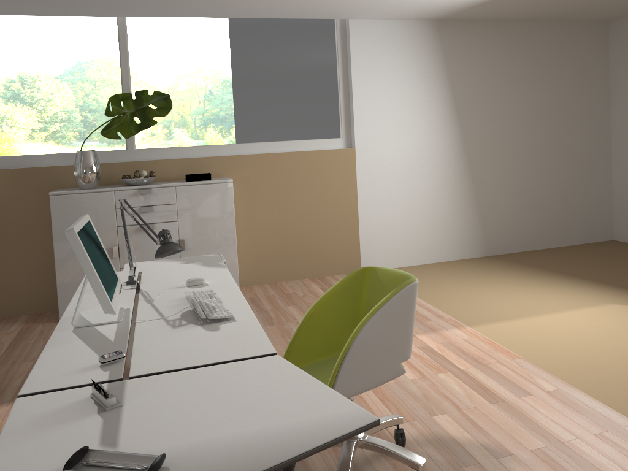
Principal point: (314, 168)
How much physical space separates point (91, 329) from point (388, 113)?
4.08 m

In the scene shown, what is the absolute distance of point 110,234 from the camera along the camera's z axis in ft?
15.1

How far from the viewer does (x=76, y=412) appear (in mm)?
1499

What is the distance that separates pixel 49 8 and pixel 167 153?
1588 mm

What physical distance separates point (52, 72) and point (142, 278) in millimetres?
2771

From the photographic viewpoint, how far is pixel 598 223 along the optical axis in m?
6.52

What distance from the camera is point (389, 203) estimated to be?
5738 mm

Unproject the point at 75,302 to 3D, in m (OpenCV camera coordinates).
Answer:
(-1.15, 0.64, 2.60)

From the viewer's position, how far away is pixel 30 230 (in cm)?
478

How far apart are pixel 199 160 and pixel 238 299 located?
112 inches

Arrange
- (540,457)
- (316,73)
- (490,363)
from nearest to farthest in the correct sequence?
(540,457)
(490,363)
(316,73)

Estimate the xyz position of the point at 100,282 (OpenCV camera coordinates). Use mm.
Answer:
(-837, 446, 2119)

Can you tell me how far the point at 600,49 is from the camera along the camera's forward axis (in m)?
6.43

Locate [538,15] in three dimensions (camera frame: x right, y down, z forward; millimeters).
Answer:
(2430, -1662, 5835)

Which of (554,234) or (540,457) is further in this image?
(554,234)

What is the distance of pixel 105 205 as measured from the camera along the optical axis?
4.59m

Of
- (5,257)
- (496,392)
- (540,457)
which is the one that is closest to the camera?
(540,457)

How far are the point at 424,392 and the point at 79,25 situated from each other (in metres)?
4.23

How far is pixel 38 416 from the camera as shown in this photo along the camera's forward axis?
1487 millimetres

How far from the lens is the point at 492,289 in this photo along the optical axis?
15.8 feet

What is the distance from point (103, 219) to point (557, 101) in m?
5.08

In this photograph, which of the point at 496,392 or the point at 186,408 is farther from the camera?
the point at 496,392

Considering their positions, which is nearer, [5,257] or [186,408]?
[186,408]
